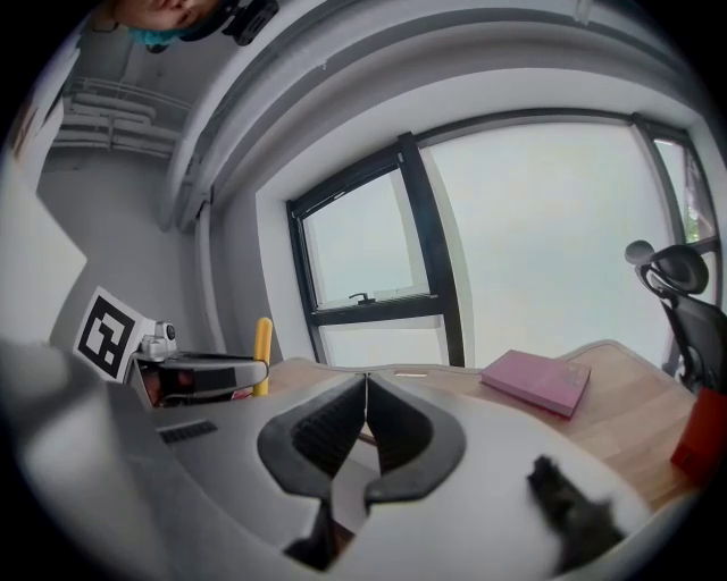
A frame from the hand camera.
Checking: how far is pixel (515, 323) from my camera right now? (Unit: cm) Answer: About 67.9 cm
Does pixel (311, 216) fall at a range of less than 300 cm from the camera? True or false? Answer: True
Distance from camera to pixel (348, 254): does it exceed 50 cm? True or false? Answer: True
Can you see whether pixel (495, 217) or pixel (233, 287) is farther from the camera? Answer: Pixel (233, 287)
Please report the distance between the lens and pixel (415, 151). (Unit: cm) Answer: About 71.3 cm
